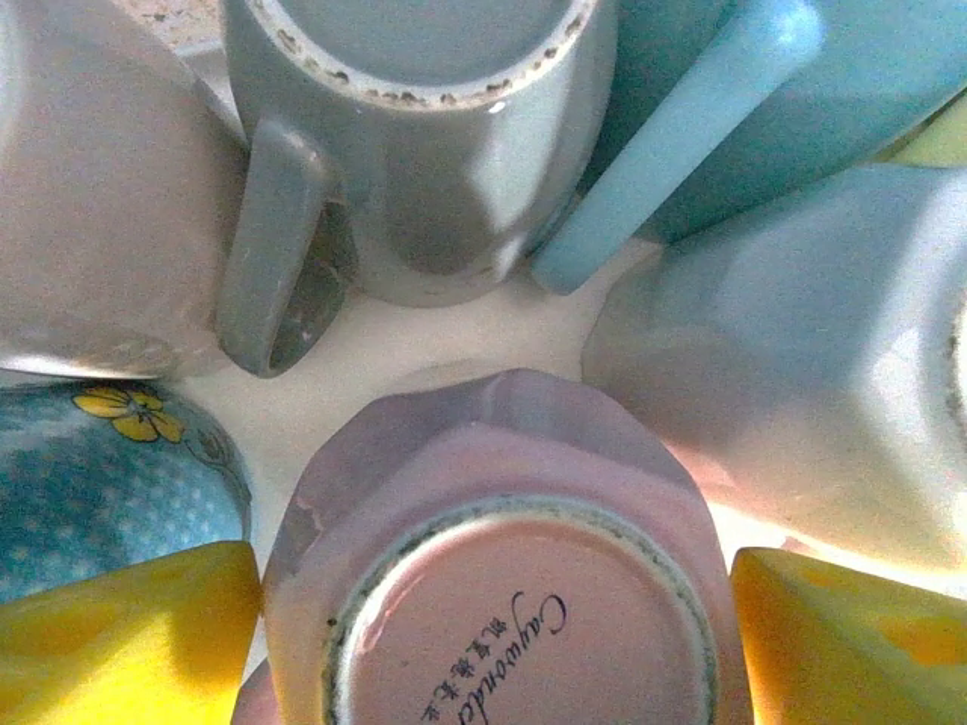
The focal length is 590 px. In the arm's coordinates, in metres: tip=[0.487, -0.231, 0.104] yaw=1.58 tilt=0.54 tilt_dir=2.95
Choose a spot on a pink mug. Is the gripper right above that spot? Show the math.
Pink mug: at (522, 620)
Spot straight below the gripper: (491, 577)
Error right in the picture: about 0.002 m
Error up in the picture: about 0.001 m
Picture right, in the arm's axes = (cos(yaw), sin(yaw)) = (cos(1.58), sin(1.58)) = (-0.009, 1.000)
Picture up, in the arm's axes = (-sin(yaw), cos(yaw)) = (-1.000, -0.009)
Move = error right * picture right + error up * picture up = 0.002 * (-0.009, 1.000) + 0.001 * (-1.000, -0.009) = (-0.001, 0.002) m
Target = tip + move = (0.487, -0.231) + (-0.001, 0.002) = (0.486, -0.229) m
Distance to move = sqrt((-0.001)^2 + 0.002^2) = 0.002 m
Lined up (within 0.02 m)? 0.002 < 0.02, so yes
